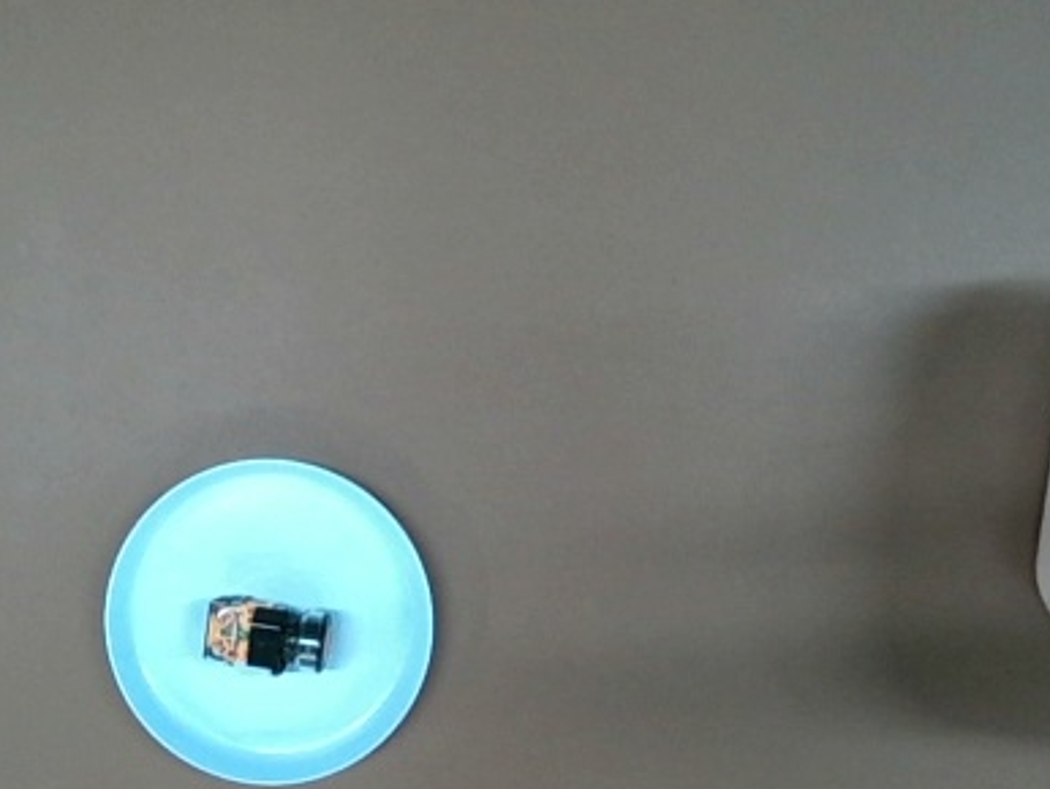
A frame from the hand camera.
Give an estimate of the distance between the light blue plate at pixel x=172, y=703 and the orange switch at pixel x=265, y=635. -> about 3 inches
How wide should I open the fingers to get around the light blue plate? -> about 7 inches
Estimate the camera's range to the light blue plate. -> about 24 inches
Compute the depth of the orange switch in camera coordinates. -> about 23 inches
